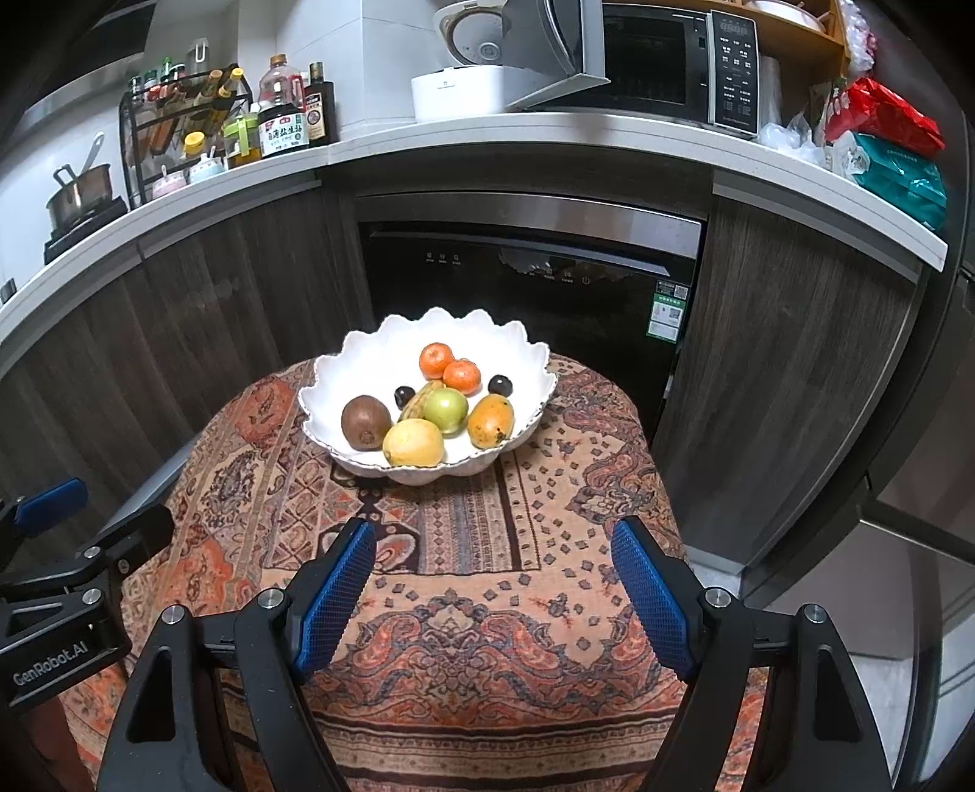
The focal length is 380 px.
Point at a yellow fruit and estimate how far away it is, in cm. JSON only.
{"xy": [414, 441], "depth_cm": 34.0}
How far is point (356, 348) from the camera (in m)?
0.471
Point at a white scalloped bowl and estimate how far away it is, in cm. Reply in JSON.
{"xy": [381, 361], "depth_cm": 48.7}
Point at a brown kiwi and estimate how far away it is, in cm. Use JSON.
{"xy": [367, 421], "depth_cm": 37.6}
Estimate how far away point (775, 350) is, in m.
0.394
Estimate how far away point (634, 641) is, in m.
0.240
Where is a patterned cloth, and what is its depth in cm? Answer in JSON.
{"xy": [495, 658], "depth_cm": 24.0}
